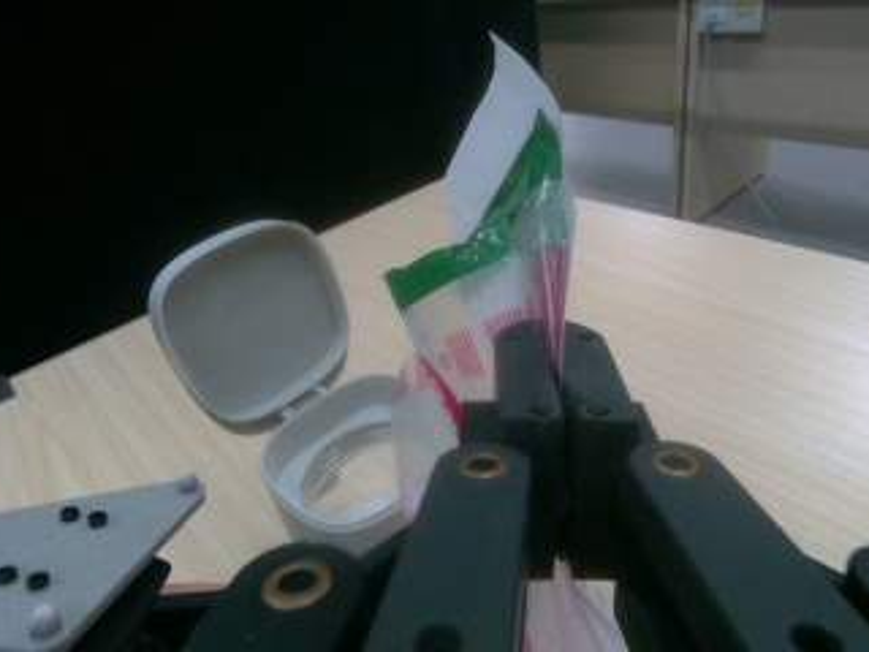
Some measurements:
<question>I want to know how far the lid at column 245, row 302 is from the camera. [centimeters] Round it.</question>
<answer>23 centimeters</answer>
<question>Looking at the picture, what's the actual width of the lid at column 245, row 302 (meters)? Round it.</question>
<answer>0.07 meters</answer>
